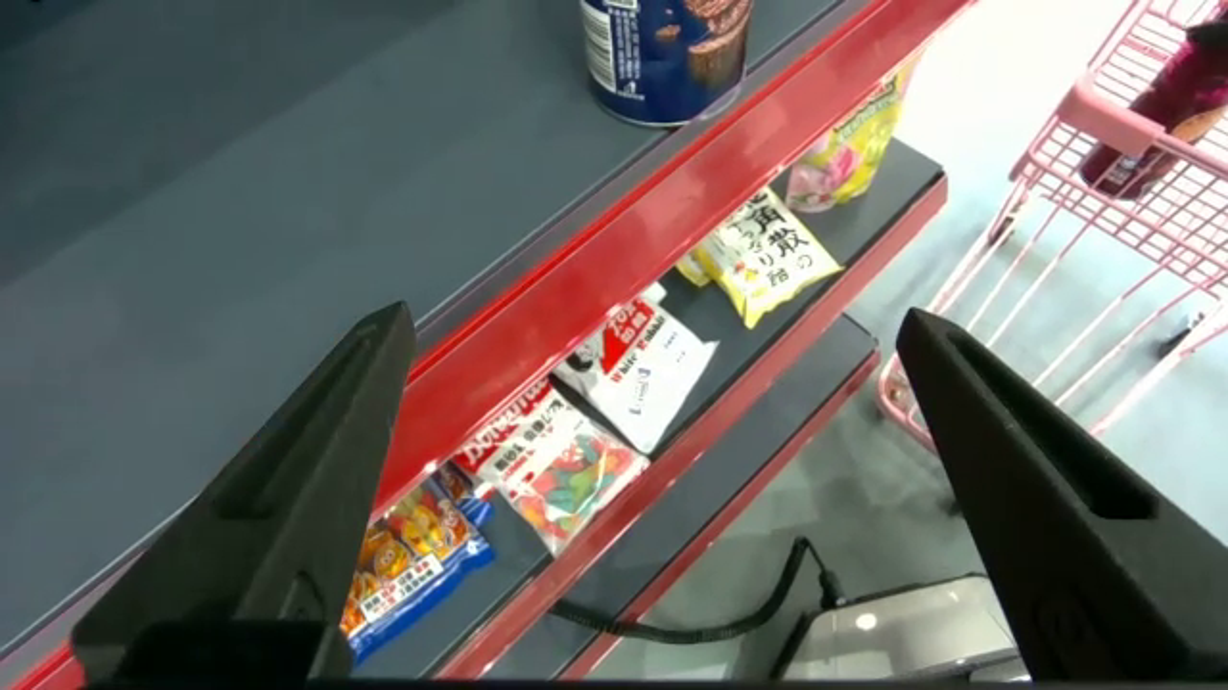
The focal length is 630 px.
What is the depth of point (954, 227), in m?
1.28
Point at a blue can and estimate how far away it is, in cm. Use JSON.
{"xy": [666, 45], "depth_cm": 22.0}
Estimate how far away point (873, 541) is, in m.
1.06
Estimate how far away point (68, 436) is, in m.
0.22
